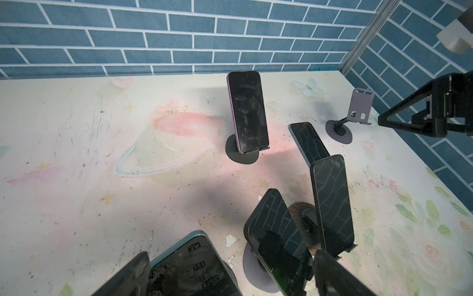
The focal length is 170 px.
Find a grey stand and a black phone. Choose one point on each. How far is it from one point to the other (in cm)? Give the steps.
Grey stand: pixel (247, 158), depth ≈ 39.1 cm
Black phone: pixel (327, 169), depth ≈ 25.8 cm
Difference across the image ≈ 11.3 cm
Depth difference = 39.1 - 25.8 = 13.3 cm
Total distance = √(difference across the image² + depth difference²) = √(11.3² + 13.3²) = 17.5 cm
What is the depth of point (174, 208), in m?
0.310
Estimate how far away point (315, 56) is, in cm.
64.2
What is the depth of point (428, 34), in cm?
49.0
